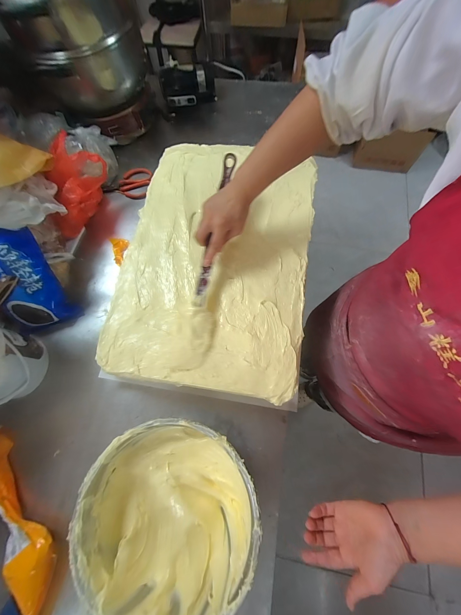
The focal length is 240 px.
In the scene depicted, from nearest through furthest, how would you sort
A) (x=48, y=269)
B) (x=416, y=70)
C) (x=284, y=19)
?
(x=416, y=70) → (x=48, y=269) → (x=284, y=19)

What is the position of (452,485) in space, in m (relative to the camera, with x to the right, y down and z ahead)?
(0.753, 0.605, 0.818)

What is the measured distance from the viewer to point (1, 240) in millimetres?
414

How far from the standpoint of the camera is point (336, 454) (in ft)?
3.53

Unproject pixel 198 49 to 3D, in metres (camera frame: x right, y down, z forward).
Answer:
(-0.173, -1.400, 1.307)

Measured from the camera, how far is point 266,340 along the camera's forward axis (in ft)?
1.40

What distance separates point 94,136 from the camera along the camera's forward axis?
0.59 m

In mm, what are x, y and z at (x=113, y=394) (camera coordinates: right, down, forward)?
(-239, 178, 493)

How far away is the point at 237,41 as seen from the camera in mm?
1422

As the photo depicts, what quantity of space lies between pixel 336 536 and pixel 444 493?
79.5 cm

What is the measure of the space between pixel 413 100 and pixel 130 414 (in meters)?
0.62

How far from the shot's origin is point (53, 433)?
473 millimetres

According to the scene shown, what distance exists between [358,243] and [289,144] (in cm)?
127.6

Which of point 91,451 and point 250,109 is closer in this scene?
point 91,451

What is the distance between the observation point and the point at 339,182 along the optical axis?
136.7 centimetres

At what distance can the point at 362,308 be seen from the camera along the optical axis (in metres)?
0.38

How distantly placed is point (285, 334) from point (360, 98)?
1.081 ft

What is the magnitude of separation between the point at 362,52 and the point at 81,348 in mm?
656

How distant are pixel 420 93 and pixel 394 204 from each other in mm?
1423

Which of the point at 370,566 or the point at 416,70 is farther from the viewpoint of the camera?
the point at 370,566

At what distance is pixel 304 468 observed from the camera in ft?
3.56

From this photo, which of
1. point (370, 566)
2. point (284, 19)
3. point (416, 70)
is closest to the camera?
point (416, 70)

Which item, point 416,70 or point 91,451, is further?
point 91,451
